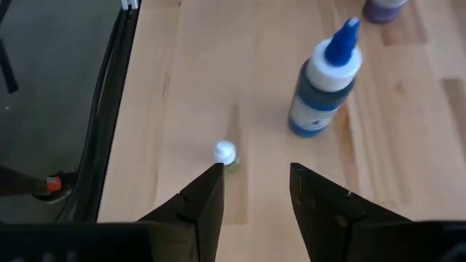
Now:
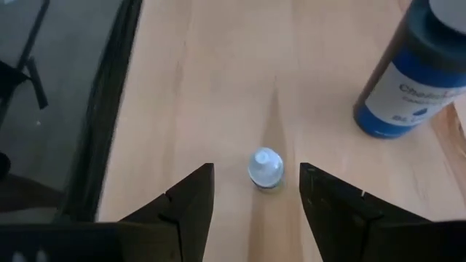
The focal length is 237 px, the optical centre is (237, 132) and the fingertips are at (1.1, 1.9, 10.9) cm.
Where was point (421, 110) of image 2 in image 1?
[317, 122]
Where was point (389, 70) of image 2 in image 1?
[298, 98]
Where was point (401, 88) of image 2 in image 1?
[304, 109]
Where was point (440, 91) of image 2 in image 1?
[322, 112]
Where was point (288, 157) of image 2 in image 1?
[243, 147]
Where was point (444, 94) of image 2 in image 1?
[325, 114]
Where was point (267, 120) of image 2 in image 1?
[230, 121]
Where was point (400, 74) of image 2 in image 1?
[302, 102]
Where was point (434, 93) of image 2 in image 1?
[320, 113]
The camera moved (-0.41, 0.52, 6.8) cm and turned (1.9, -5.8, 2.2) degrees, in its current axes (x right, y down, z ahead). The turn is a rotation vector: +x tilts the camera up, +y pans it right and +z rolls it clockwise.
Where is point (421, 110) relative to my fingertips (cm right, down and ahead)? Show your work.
Match in image 1: (317, 122)
Lens distortion: small
With the camera's turn undone = (317, 122) rotated by (-1.9, 5.8, -2.2) degrees = (344, 126)
Disparity in x = 344 − 421 = -77 px
Pixels from centre = 344 − 237 = 107 px
Depth = (focal length × move right − pixels from centre × move ahead) ÷ disparity = (237 × (-0.41) − 107 × 6.8) ÷ (-77) = (-97.17 − 727.6) ÷ (-77) = -824.77 ÷ (-77) = 10.7 cm
Right of the camera = (x − centre x) × depth ÷ focal length = (421 − 237) × 10.7 ÷ 237 = 8.3 cm
Down from the camera = (y − centre y) × depth ÷ focal length = (110 − 132) × 10.7 ÷ 237 = -1.0 cm
Offset = (right, down, depth) − fingertips = (8.3, -1.0, 10.7) − (1.1, 1.9, 10.9) = (7.2, -2.9, -0.2) cm
Would the fingertips close on that exact spot? no
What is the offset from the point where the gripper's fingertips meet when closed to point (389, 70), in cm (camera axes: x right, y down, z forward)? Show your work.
Match in image 1: (298, 98)
Lens distortion: small
With the camera's turn undone = (298, 98) rotated by (-1.9, 5.8, -2.2) degrees = (323, 102)
Disparity in x = 323 − 389 = -66 px
Pixels from centre = 323 − 237 = 86 px
Depth = (focal length × move right − pixels from centre × move ahead) ÷ disparity = (237 × (-0.41) − 86 × 6.8) ÷ (-66) = (-97.17 − 584.8) ÷ (-66) = -681.97 ÷ (-66) = 10.3 cm
Right of the camera = (x − centre x) × depth ÷ focal length = (389 − 237) × 10.3 ÷ 237 = 6.6 cm
Down from the camera = (y − centre y) × depth ÷ focal length = (70 − 132) × 10.3 ÷ 237 = -2.7 cm
Offset = (right, down, depth) − fingertips = (6.6, -2.7, 10.3) − (1.1, 1.9, 10.9) = (5.5, -4.6, -0.6) cm
Would the fingertips close on that exact spot? no
